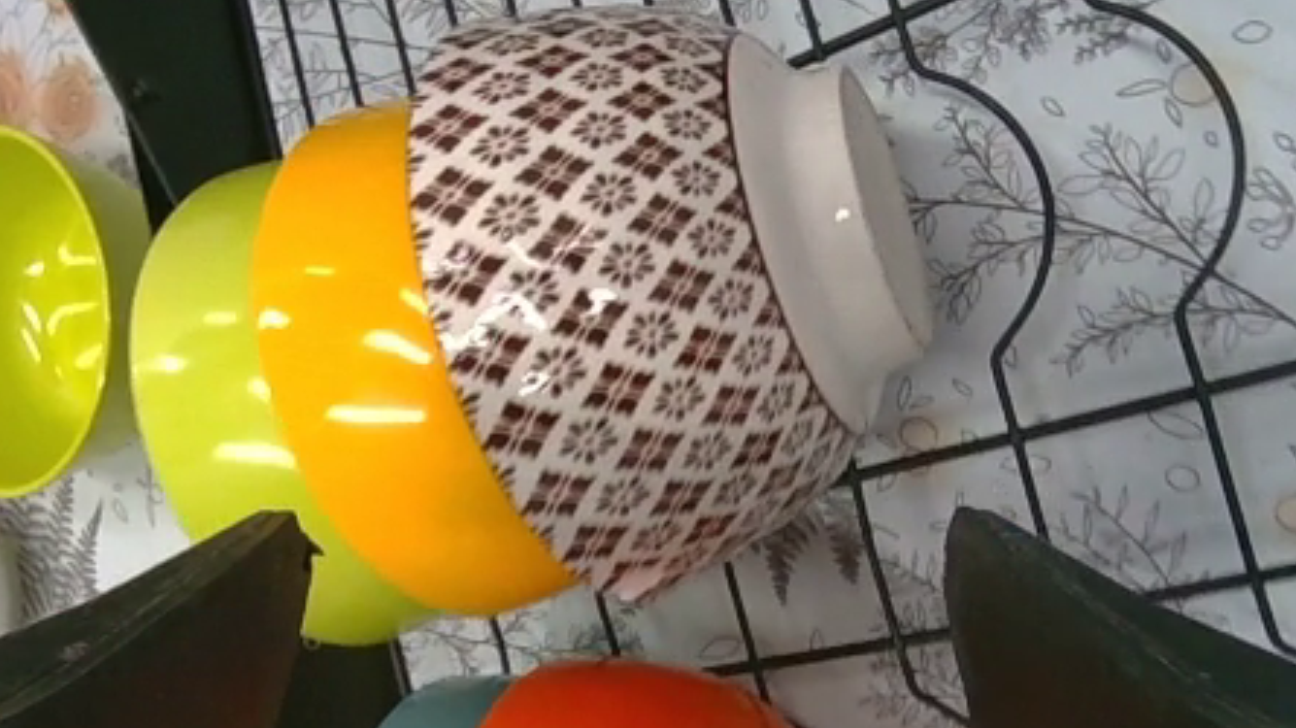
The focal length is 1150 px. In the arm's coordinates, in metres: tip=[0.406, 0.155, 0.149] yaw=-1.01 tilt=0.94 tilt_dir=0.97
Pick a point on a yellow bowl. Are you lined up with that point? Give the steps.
Yellow bowl: pixel (362, 391)
Where the gripper would land if lowered straight down: (755, 497)
Offset right in the picture: about -0.061 m
Offset up in the picture: about 0.017 m
Picture right, in the arm's axes = (cos(yaw), sin(yaw)) = (cos(-1.01), sin(-1.01)) = (0.532, -0.847)
Picture up, in the arm's axes = (-sin(yaw), cos(yaw)) = (0.847, 0.532)
Move = offset right * picture right + offset up * picture up = -0.061 * (0.532, -0.847) + 0.017 * (0.847, 0.532) = (-0.018, 0.061) m
Goal = tip + move = (0.406, 0.155) + (-0.018, 0.061) = (0.388, 0.216) m
Length of the move = sqrt((-0.018)^2 + 0.061^2) = 0.064 m
Lined up (within 0.02 m)? 0.064 >= 0.02, so no
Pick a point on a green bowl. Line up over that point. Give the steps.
Green bowl: pixel (21, 243)
Where the gripper would land if lowered straight down: (755, 497)
Offset right in the picture: about -0.297 m
Offset up in the picture: about 0.060 m
Picture right, in the arm's axes = (cos(yaw), sin(yaw)) = (cos(-1.01), sin(-1.01)) = (0.532, -0.847)
Picture up, in the arm's axes = (-sin(yaw), cos(yaw)) = (0.847, 0.532)
Move = offset right * picture right + offset up * picture up = -0.297 * (0.532, -0.847) + 0.060 * (0.847, 0.532) = (-0.107, 0.283) m
Goal = tip + move = (0.406, 0.155) + (-0.107, 0.283) = (0.299, 0.438) m
Length of the move = sqrt((-0.107)^2 + 0.283^2) = 0.303 m
Lined up before moving (within 0.02 m)? 0.303 >= 0.02, so no
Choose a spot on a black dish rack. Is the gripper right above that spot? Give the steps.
Black dish rack: pixel (219, 68)
Where the gripper would land if lowered straight down: (755, 497)
Offset right in the picture: about -0.172 m
Offset up in the picture: about 0.099 m
Picture right, in the arm's axes = (cos(yaw), sin(yaw)) = (cos(-1.01), sin(-1.01)) = (0.532, -0.847)
Picture up, in the arm's axes = (-sin(yaw), cos(yaw)) = (0.847, 0.532)
Move = offset right * picture right + offset up * picture up = -0.172 * (0.532, -0.847) + 0.099 * (0.847, 0.532) = (-0.008, 0.198) m
Goal = tip + move = (0.406, 0.155) + (-0.008, 0.198) = (0.398, 0.353) m
Length of the move = sqrt((-0.008)^2 + 0.198^2) = 0.198 m
Lined up (within 0.02 m)? 0.198 >= 0.02, so no
